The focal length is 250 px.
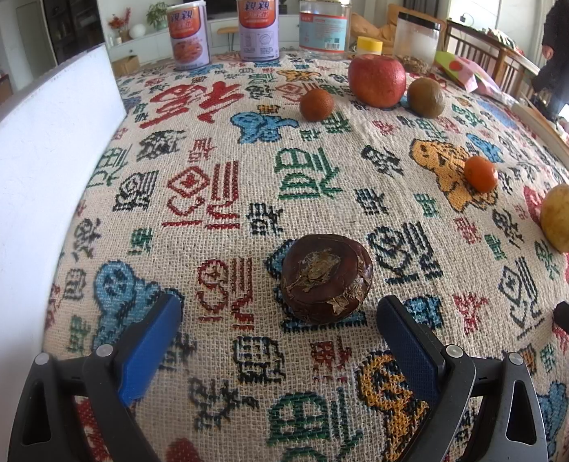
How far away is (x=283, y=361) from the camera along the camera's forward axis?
9.9cm

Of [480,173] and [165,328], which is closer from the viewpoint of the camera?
[165,328]

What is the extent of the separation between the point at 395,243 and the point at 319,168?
7.5 centimetres

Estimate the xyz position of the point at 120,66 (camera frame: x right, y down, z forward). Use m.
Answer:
(-1.564, -1.590, 1.646)

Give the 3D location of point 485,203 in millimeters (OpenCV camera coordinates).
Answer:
(168, -22, 159)

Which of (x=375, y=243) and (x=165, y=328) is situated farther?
(x=375, y=243)

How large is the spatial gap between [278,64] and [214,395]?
396 mm

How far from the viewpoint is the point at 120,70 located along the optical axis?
167.8 centimetres

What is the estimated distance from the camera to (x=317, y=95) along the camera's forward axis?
0.193 m

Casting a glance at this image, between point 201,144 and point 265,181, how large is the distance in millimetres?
74

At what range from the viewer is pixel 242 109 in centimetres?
22.7

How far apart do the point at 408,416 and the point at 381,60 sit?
0.945 feet

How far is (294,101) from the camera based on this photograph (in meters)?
0.238

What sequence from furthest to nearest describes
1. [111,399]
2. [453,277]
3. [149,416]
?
1. [453,277]
2. [149,416]
3. [111,399]

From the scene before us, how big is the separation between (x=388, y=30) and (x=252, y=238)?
2.368 meters

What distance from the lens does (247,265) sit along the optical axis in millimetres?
127

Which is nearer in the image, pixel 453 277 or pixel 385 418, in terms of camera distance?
pixel 385 418

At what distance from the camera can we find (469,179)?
167 mm

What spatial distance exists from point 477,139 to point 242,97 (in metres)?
0.280

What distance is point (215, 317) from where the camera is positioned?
110 millimetres

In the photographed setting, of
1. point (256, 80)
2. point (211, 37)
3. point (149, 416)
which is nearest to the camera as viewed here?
point (149, 416)

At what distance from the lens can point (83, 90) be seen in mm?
143

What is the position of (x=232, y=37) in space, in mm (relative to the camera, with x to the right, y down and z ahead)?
(-499, -1928, 1921)
